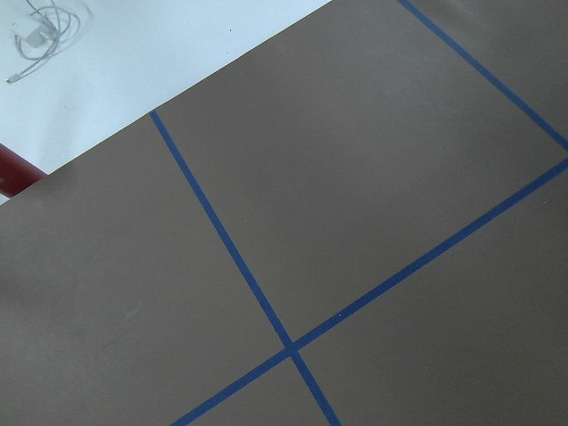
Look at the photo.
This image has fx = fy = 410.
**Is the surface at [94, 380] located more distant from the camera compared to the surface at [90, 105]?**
No

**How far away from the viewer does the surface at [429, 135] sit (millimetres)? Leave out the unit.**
534

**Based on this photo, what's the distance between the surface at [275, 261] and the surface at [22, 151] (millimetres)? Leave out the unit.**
531

